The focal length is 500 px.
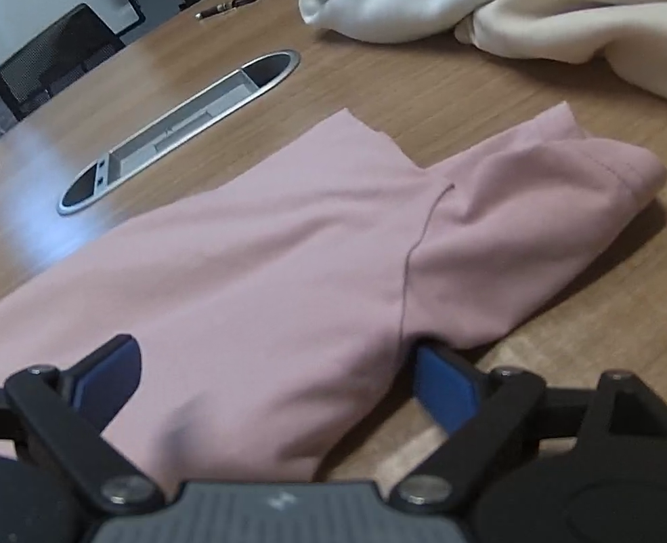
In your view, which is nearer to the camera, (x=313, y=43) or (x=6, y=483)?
(x=6, y=483)

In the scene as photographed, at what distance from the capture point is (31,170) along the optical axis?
0.63 m

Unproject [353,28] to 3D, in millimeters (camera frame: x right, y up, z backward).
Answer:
(21, 203, -391)

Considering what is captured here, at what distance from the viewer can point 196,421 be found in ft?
0.55

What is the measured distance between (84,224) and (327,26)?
284 mm

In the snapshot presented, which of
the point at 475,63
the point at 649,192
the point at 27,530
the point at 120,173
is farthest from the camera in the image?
the point at 120,173

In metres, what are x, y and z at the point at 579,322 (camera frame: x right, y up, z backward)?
(0.088, -0.019, -0.164)

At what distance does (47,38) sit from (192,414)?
6.957 ft

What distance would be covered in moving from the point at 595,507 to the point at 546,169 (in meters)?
0.13

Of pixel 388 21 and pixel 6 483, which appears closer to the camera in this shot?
pixel 6 483

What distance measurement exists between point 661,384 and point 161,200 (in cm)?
34.2

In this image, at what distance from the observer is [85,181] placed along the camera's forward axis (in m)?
0.47

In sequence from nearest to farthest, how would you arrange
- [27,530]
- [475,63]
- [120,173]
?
[27,530] < [475,63] < [120,173]

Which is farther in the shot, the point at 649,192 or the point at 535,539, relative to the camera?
the point at 649,192

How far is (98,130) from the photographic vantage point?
0.59m

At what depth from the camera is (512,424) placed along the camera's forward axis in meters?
0.08

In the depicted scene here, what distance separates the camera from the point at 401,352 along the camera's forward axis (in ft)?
0.54

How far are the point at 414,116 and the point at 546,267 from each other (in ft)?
0.54

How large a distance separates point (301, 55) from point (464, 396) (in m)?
0.42

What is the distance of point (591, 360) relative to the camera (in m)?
0.15

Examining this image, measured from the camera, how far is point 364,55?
393mm

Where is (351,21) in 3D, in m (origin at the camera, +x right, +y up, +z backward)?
(0.019, 0.208, -0.386)

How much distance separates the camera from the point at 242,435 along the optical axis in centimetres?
15.8
